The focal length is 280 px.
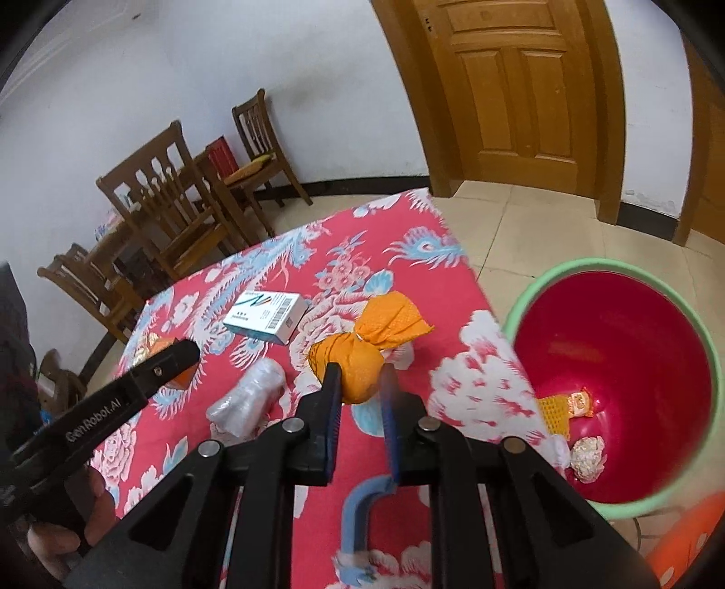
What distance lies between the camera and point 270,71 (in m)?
1.21

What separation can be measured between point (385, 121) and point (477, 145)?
50.1 centimetres

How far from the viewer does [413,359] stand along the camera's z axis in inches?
7.88

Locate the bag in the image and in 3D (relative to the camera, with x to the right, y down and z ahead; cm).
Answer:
(246,403), at (-8.6, 7.8, 19.0)

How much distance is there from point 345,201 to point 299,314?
5.248 ft

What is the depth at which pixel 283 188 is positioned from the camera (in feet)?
6.61

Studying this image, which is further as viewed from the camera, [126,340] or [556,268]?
[126,340]

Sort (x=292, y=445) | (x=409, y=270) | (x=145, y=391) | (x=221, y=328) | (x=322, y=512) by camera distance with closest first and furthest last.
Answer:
(x=292, y=445) < (x=145, y=391) < (x=322, y=512) < (x=409, y=270) < (x=221, y=328)

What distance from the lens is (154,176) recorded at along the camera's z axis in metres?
0.79

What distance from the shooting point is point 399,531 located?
0.12 meters

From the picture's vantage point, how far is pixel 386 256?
0.967 ft

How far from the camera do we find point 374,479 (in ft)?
0.44

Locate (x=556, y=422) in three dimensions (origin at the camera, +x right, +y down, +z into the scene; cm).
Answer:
(27.9, 17.3, 29.5)

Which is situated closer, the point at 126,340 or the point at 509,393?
the point at 509,393

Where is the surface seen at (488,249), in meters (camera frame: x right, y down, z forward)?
(0.521, -0.207, 1.032)

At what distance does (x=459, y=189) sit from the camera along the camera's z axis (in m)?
1.39

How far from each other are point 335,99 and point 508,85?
908 mm

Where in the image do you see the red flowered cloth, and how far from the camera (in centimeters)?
(408, 236), 30.6 centimeters

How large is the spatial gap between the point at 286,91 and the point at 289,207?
0.91 meters
